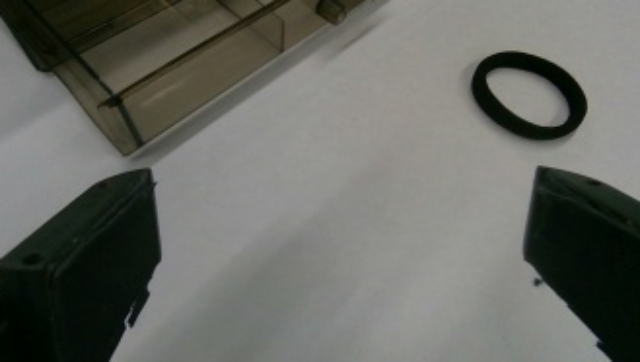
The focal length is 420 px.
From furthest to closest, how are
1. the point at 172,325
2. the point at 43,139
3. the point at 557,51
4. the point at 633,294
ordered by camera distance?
the point at 557,51, the point at 43,139, the point at 172,325, the point at 633,294

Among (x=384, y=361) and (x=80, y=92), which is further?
(x=80, y=92)

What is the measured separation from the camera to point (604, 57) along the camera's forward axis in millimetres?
210

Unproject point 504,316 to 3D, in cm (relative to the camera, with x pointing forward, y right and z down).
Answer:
(14.6, 6.1, 4.5)

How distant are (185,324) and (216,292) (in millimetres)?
13

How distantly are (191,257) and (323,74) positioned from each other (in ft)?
0.315

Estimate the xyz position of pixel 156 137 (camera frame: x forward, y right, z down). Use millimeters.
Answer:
(160, -63, -17)

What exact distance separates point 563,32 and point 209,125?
182 mm

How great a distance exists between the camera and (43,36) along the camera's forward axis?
0.156 meters

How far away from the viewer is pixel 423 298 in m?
0.145

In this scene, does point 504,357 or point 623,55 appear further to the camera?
point 623,55

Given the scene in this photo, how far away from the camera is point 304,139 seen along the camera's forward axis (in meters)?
0.169

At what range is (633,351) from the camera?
0.234ft

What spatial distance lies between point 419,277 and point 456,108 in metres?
0.078

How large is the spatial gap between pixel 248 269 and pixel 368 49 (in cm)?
11.5

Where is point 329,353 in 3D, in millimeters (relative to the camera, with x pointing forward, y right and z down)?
(134, 3, 53)

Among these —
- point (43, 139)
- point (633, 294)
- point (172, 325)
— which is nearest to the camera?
point (633, 294)

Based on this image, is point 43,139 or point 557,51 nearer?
point 43,139

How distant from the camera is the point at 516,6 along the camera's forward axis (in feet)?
0.724

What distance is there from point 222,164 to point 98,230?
0.095m

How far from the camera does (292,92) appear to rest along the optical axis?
0.588 feet

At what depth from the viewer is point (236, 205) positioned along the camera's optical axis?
15.3cm

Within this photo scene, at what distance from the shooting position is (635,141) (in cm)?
18.7
